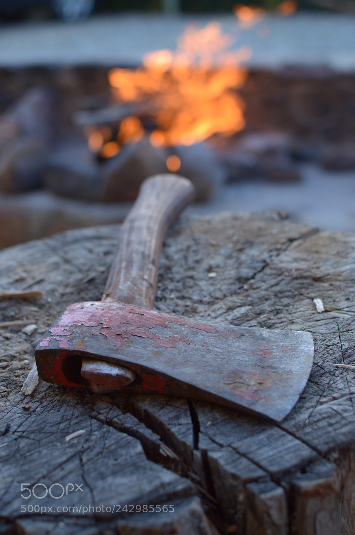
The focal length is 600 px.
The width across the axe works out to 5.3 in.
The physical width of the wood chip at x=30, y=381 comes out to 0.3 in.
The distance of the wood chip at x=30, y=381 from the axe at x=165, y=337 is about 3.4 in.
